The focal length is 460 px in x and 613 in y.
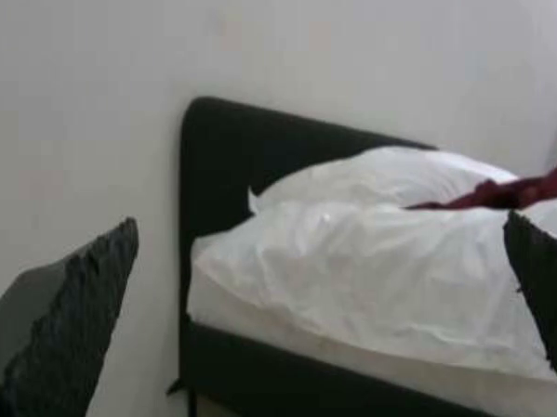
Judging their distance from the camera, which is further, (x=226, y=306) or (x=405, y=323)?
(x=226, y=306)

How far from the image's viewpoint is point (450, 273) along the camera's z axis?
0.67 m

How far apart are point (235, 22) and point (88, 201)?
0.60m

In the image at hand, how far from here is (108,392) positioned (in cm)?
120.2

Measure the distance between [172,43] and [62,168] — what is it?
39.9 centimetres

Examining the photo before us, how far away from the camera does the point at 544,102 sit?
2.92 m

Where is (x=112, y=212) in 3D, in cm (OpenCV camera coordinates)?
(-43.6, 0.8, 120.5)

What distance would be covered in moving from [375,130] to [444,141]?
51.0 centimetres

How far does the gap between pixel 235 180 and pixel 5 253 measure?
0.61 metres

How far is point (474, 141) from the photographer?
2361 millimetres

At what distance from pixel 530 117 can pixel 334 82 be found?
1740mm

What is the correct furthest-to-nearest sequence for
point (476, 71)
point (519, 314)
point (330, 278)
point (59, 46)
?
point (476, 71)
point (59, 46)
point (330, 278)
point (519, 314)

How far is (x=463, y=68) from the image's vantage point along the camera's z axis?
7.455 feet

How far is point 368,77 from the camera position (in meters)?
1.82

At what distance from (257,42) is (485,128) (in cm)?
152.3

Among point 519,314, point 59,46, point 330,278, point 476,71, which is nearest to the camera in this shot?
point 519,314

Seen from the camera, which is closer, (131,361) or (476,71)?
(131,361)

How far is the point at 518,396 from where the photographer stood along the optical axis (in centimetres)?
57.2

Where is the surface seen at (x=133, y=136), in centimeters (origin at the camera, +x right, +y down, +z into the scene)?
(-38.9, -14.3, 123.4)

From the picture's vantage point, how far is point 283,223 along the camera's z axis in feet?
3.47

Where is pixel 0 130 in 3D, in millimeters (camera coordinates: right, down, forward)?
(-630, -132, 1043)

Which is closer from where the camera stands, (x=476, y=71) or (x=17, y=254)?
(x=17, y=254)

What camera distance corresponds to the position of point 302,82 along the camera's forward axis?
1603mm
